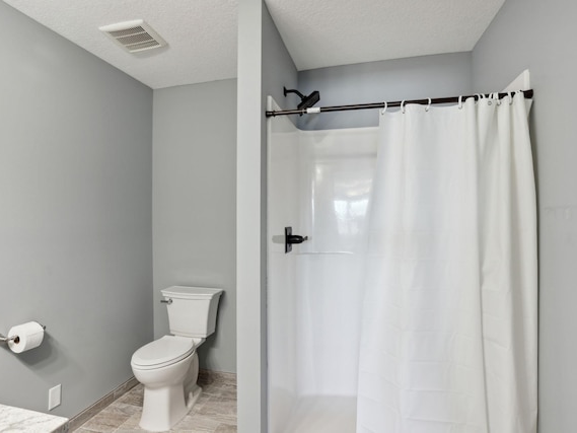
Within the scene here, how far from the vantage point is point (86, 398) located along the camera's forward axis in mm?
2118

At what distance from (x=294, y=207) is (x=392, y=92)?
3.70 feet

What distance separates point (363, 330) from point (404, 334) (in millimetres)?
199

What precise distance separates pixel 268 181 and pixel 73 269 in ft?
4.78

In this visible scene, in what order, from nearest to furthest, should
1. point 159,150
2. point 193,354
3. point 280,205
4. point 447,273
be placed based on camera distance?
point 447,273
point 280,205
point 193,354
point 159,150

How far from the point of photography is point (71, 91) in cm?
204

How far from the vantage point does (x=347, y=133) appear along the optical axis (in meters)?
2.26

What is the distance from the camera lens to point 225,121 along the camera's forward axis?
2658 mm

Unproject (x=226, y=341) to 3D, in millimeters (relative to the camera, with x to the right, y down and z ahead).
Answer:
(-516, 1036, 2625)

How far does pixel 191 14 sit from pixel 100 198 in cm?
139

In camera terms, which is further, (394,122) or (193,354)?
(193,354)

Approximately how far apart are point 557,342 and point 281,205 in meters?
1.38

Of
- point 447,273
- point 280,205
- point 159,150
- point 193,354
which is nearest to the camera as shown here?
point 447,273

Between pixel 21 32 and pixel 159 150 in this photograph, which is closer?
pixel 21 32

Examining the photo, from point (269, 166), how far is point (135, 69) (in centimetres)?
157

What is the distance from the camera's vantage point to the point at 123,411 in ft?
7.31

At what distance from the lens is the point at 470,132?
1.50m

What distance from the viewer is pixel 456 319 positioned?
4.96ft

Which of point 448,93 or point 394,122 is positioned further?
point 448,93

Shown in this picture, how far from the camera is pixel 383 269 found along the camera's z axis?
1615 mm

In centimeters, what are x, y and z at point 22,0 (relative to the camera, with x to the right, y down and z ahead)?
(-141, -114, 165)

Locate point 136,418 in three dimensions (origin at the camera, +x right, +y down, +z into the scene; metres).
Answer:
(-1.04, 1.38, 2.15)

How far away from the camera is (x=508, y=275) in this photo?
144 cm
